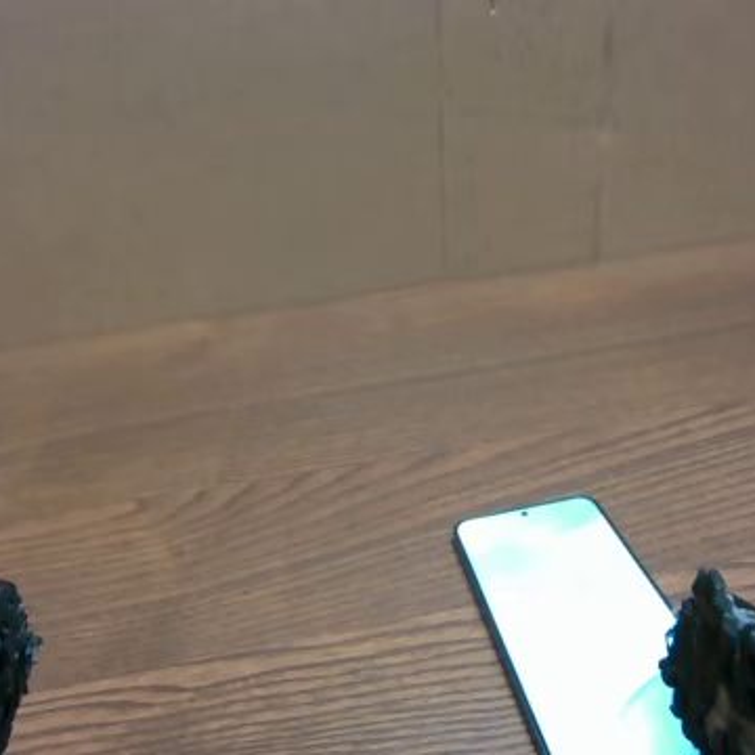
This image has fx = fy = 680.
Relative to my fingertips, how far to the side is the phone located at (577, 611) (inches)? right by 3.7
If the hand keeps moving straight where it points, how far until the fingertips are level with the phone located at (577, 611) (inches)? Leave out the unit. 5.9
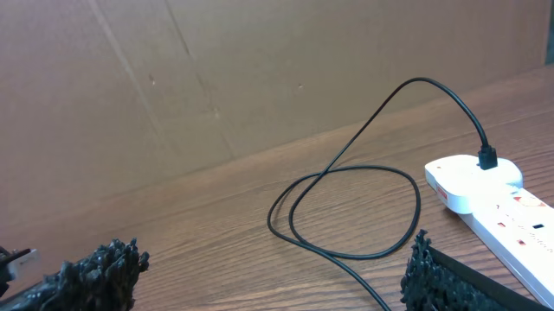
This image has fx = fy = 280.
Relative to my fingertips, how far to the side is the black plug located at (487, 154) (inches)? right by 8.0
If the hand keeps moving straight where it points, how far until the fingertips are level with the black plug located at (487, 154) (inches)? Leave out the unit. 6.8
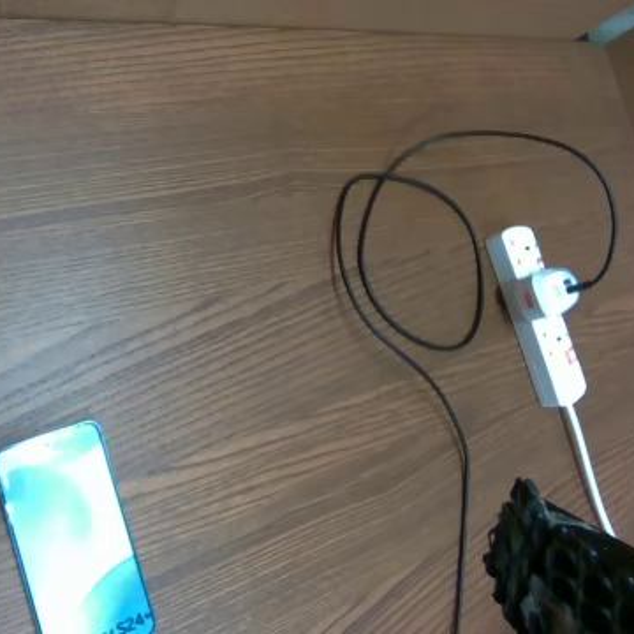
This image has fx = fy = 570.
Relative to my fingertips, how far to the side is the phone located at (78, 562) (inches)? left by 4.2
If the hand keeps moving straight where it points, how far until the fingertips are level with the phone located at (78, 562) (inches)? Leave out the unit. 8.2
